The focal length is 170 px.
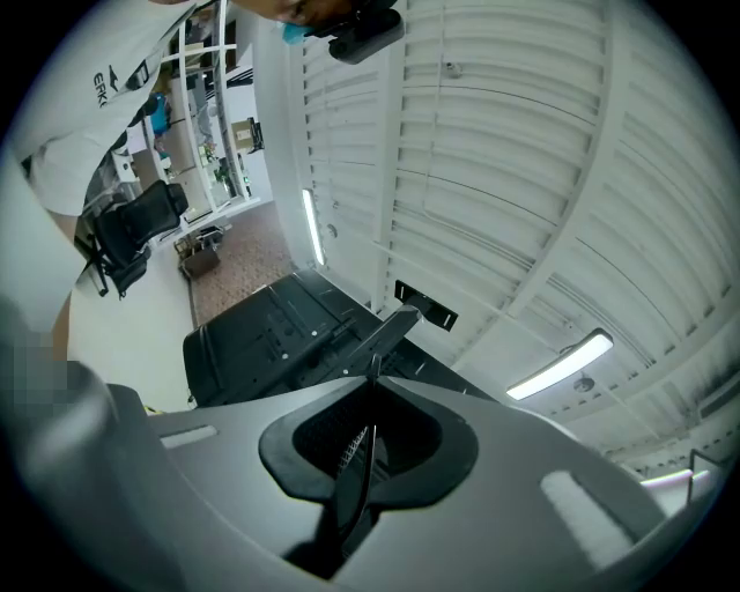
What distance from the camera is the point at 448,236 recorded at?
1486mm

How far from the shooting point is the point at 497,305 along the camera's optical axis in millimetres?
1484

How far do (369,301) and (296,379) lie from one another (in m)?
2.595

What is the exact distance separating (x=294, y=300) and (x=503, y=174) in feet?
4.972

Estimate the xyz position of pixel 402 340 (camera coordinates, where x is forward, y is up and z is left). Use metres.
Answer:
(0.597, -0.171, -0.106)

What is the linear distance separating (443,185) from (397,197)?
507mm

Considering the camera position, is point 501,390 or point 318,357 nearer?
point 318,357

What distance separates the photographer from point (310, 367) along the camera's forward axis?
411 millimetres

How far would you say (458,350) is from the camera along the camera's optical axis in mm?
2209

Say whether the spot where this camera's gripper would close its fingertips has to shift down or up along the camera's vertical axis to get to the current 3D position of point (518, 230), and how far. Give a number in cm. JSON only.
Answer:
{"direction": "up", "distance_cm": 51.1}

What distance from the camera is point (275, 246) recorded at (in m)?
4.116

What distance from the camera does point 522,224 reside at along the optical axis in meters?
0.993

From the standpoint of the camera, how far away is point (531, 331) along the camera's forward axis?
1151 mm

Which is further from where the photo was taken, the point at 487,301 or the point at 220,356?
the point at 487,301

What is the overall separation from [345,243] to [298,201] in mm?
1379

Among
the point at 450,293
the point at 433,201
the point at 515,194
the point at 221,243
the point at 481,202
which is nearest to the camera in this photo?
the point at 515,194

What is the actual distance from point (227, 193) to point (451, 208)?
2806mm

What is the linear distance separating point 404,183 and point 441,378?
64.66 inches

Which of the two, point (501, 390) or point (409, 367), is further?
point (501, 390)

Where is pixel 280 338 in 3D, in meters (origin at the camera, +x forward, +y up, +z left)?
(0.467, -0.135, 0.271)

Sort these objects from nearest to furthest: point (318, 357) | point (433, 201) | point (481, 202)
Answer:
point (318, 357)
point (481, 202)
point (433, 201)

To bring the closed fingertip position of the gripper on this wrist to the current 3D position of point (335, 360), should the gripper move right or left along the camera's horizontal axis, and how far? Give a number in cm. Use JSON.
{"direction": "left", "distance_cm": 8.8}

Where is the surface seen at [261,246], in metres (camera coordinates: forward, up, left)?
(4.117, 1.211, 2.959)

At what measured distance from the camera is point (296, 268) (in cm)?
357.4

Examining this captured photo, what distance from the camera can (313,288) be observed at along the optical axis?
0.760 meters

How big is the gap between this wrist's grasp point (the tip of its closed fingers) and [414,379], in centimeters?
43.9

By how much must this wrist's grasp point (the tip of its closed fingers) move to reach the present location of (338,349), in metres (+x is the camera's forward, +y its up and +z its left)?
(0.352, -0.105, 0.088)
